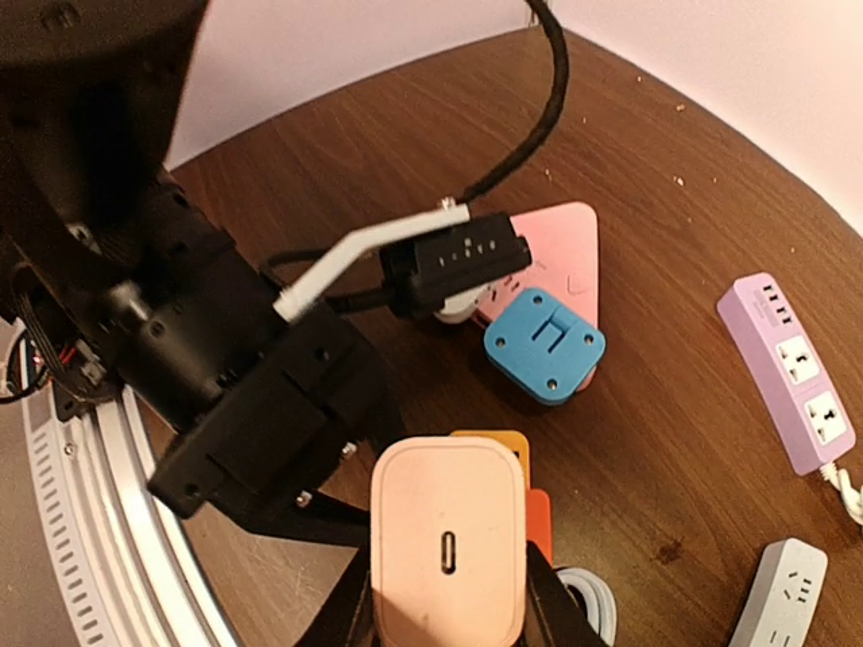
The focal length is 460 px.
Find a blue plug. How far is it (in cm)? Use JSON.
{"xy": [541, 343], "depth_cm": 26.8}
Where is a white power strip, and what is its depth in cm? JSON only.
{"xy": [789, 578], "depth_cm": 19.4}
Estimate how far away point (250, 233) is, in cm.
38.7
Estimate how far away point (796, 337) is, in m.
0.28
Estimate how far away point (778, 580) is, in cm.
19.5
